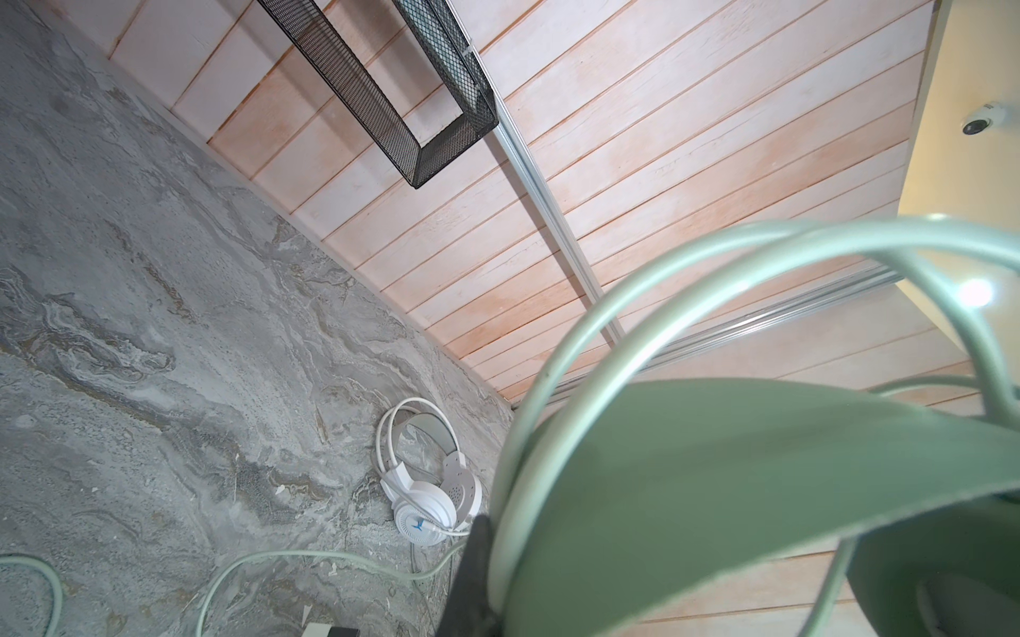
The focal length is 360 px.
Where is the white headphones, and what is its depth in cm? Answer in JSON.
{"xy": [433, 511], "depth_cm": 51.6}
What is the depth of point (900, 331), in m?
0.73
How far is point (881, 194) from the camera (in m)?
0.68
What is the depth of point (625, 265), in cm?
77.6
